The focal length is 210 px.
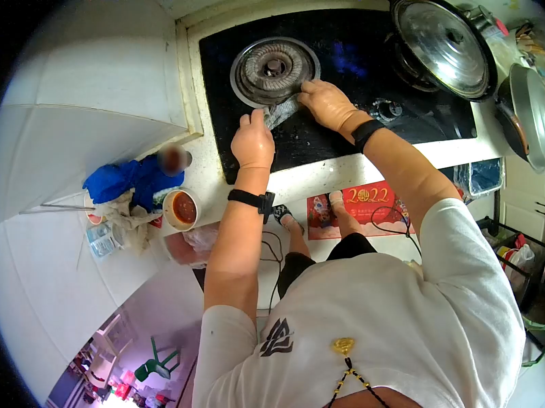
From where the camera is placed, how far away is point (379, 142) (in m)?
0.302

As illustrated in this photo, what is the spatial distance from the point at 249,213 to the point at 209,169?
204 mm

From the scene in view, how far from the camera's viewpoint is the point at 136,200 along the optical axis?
1.594ft

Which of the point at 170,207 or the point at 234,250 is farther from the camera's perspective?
the point at 170,207

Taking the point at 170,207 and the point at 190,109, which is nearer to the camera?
the point at 190,109

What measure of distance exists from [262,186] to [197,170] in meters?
0.209

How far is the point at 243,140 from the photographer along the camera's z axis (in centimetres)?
40.5

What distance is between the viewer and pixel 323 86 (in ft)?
1.183

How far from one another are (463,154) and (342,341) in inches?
24.29

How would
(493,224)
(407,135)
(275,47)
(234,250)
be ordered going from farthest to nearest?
(493,224) → (407,135) → (275,47) → (234,250)

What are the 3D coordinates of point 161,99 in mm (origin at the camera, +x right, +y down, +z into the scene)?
(-233, -214, 347)

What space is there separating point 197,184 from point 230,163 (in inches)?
4.20

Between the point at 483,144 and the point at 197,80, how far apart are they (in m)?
0.880

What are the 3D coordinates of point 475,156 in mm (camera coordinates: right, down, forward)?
(609, -165, 404)

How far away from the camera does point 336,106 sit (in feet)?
1.171

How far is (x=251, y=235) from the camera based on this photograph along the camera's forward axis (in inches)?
13.95

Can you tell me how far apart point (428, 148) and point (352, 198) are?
811 millimetres

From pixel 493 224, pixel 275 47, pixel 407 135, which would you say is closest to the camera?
pixel 275 47

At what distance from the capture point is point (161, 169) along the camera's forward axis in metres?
0.458

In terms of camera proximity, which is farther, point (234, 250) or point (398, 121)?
point (398, 121)

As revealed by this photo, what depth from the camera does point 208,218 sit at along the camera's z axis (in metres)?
0.516

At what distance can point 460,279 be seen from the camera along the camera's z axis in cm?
13.5

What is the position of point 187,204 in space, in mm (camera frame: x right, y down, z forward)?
(-220, 0, 514)
